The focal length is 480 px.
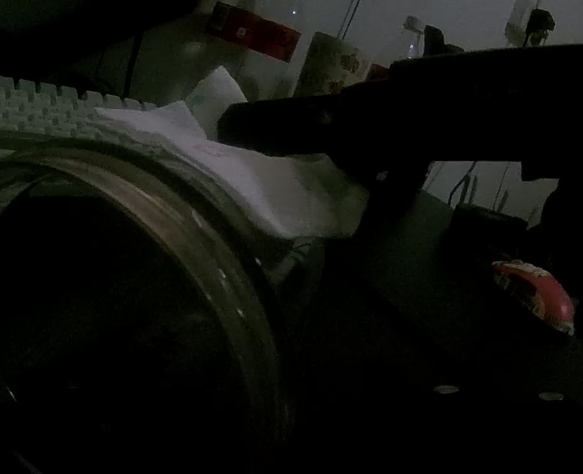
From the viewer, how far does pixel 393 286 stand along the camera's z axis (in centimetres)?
35.2

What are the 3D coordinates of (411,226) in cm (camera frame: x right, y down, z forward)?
(13.9, -1.3, 54.2)

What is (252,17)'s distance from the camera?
22.29 inches

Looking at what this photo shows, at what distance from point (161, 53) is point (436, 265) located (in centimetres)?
43.3

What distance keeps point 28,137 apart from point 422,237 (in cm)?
40.4

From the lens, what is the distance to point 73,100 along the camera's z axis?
34.7 centimetres

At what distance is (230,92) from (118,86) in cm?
47.2

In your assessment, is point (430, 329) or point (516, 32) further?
point (516, 32)

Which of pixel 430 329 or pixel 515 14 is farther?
pixel 515 14

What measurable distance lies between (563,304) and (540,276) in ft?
0.131

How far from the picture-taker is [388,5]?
0.770 meters

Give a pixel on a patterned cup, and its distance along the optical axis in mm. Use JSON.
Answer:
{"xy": [329, 62], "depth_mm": 583}

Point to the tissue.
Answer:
[238,165]

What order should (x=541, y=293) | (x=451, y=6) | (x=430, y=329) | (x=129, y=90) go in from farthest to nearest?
(x=451, y=6) > (x=129, y=90) > (x=541, y=293) > (x=430, y=329)

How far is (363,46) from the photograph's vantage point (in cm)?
78.8

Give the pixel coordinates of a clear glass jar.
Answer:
(111,294)

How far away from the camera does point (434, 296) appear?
36.7cm

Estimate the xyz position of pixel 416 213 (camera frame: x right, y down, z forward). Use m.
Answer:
(0.163, -0.030, 0.610)

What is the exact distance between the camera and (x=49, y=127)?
0.288 meters

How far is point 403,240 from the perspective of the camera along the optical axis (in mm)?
471
